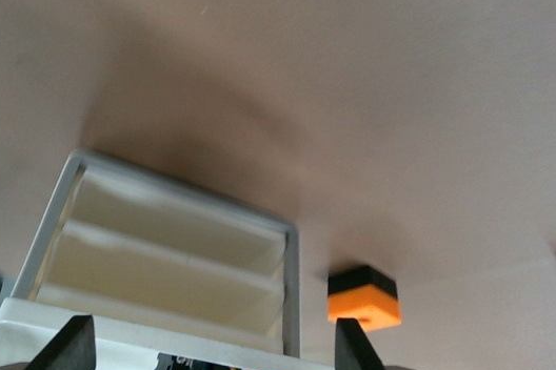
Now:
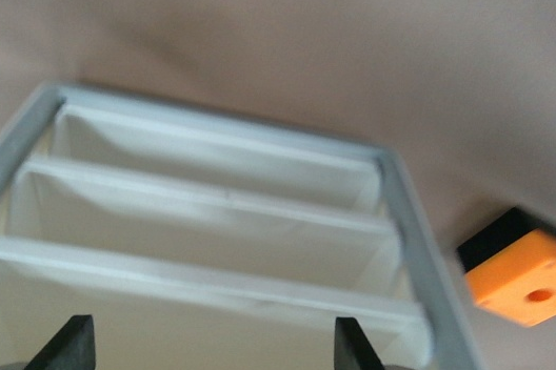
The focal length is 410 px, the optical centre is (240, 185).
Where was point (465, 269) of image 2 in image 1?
[329, 294]
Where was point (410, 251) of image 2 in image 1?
[287, 305]
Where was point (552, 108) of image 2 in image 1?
[394, 226]
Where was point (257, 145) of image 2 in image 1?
[211, 214]
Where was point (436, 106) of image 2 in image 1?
[329, 211]
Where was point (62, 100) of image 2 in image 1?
[81, 167]
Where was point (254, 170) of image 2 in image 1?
[205, 225]
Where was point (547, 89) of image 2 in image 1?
[393, 217]
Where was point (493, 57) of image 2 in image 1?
[366, 198]
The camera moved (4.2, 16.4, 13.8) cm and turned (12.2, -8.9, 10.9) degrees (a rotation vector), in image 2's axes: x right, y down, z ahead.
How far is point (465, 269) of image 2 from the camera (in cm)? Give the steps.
Match in image 1: (329, 294)
Lens distortion: small
Corrected for the turn = (329, 294) rotated by (-12.2, 8.9, -10.9) degrees = (440, 375)
Disparity in y = 375 − 269 = 106 px
Pixels from centre = 375 − 185 = 190 px
Depth = (focal length × move down − pixels from centre × move ahead) ÷ disparity = (410 × 16.4 − 190 × 13.8) ÷ 106 = (6724 − 2622) ÷ 106 = 4102 ÷ 106 = 38.7 cm
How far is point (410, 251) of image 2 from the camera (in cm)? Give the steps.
Match in image 1: (287, 305)
Lens distortion: small
Corrected for the turn = (287, 305) rotated by (-12.2, 8.9, -10.9) degrees = (395, 394)
Disparity in y = 394 − 251 = 143 px
Pixels from centre = 394 − 185 = 209 px
Depth = (focal length × move down − pixels from centre × move ahead) ÷ disparity = (410 × 16.4 − 209 × 13.8) ÷ 143 = (6724 − 2884.2) ÷ 143 = 3839.8 ÷ 143 = 26.9 cm
